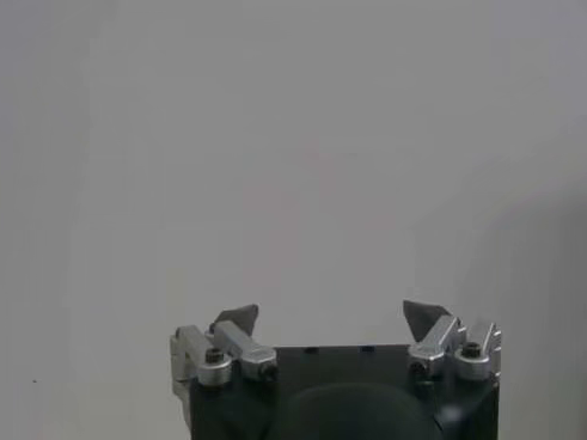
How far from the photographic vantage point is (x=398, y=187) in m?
0.53

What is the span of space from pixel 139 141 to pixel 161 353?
28.1 centimetres

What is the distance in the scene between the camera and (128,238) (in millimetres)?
529

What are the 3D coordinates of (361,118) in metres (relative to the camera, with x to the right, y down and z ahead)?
(0.096, -0.141, 0.549)

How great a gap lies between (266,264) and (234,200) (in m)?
0.10

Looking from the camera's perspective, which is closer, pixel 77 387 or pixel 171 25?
pixel 77 387

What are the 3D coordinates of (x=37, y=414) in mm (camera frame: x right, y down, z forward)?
(-310, 236, 494)

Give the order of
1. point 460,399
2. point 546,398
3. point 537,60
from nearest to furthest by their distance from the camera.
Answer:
point 460,399 < point 546,398 < point 537,60

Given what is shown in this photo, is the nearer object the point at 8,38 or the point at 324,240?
the point at 324,240

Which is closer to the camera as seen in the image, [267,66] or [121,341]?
[121,341]

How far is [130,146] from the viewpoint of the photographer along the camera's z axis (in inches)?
21.67

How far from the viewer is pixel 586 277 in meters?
0.50

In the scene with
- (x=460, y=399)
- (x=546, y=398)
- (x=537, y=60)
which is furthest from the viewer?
(x=537, y=60)

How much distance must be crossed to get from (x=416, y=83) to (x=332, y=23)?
0.494 feet

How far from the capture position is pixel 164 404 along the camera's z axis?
1.607 ft

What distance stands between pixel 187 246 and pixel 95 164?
0.17 m

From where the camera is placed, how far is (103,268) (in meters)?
0.52

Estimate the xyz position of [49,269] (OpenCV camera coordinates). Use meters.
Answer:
(-0.313, 0.064, 0.525)

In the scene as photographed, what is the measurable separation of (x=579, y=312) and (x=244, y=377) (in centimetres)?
52.9

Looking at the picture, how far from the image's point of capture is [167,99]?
1.837ft

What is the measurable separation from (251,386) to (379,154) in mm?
445

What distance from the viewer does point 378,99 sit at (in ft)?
1.82

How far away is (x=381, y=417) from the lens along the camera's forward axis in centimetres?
11.3
